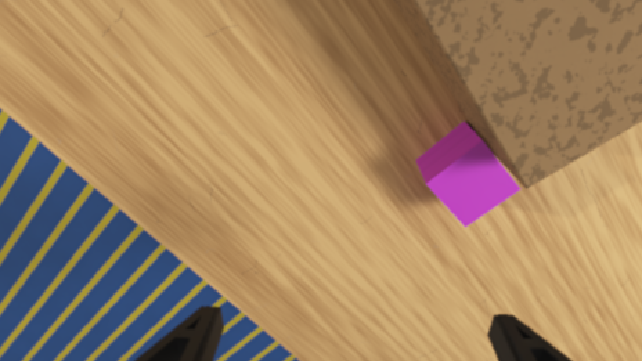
Determine if the end effector, advanced 3.5 inches along its pointing direction, would still be short of the box at (x=572, y=6). (yes/no) Answer: no
the block at (x=465, y=174) relative to the jaws, all three axes please
Answer in a sentence. Answer: Reaching the block at (x=465, y=174) means the fingers travel 2.3 inches to the right, 0.5 inches up and 3.5 inches forward.
What offset, measured in the gripper's frame, separates the fingertips from the spot at (x=64, y=83)? Answer in a sentence. Answer: In gripper coordinates, the offset from the fingertips to the spot at (x=64, y=83) is 6.1 inches to the left, 1.9 inches up and 5.0 inches forward.
